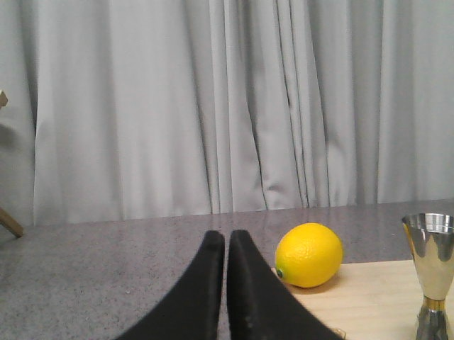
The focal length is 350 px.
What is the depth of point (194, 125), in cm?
74.3
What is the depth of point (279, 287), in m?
0.080
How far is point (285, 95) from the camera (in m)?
0.746
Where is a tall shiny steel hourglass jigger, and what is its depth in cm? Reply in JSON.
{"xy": [429, 231], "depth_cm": 24.5}
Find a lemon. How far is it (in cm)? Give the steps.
Position in the image: (309, 253)
Edge pixels: (275, 255), (342, 255)
Size in pixels = 342 - 275 = 67 px
True size: about 7.5 cm
Distance from the camera = focal length * true size / size in pixels = 350 * 7.5 / 67 = 39.2 cm
